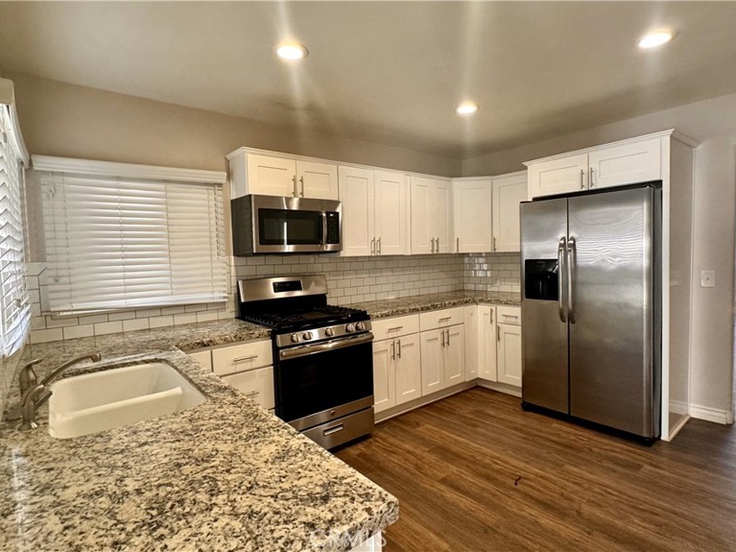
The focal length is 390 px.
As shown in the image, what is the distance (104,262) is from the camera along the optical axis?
247cm

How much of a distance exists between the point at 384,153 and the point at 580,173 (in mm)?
1789

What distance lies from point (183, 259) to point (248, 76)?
1.31 metres

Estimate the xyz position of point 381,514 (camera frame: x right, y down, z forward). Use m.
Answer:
(0.02, 0.43, 0.72)

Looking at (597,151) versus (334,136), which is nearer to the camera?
(597,151)

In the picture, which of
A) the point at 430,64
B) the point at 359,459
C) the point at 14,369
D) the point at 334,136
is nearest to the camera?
the point at 14,369

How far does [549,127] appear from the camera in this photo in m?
3.59

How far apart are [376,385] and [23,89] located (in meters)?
3.02

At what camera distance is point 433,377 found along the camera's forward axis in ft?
12.0

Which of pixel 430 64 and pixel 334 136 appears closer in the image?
pixel 430 64

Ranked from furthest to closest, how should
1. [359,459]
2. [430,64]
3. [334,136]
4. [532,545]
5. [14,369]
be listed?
[334,136]
[359,459]
[430,64]
[532,545]
[14,369]

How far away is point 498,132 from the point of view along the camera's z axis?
3736mm

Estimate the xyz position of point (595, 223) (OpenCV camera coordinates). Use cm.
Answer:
(169, -39, 299)

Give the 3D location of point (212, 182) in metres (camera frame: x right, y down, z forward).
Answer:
(-1.16, -0.69, 2.90)

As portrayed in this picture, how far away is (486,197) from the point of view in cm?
413

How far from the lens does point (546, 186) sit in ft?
11.1

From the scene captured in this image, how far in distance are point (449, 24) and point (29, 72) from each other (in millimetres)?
2372

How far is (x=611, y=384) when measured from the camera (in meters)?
2.99

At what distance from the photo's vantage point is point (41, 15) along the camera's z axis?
1704 mm

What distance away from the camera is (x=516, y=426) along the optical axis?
319 cm

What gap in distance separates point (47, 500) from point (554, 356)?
3.32 meters

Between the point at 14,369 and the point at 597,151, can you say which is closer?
the point at 14,369

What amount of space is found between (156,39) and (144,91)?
27.7 inches
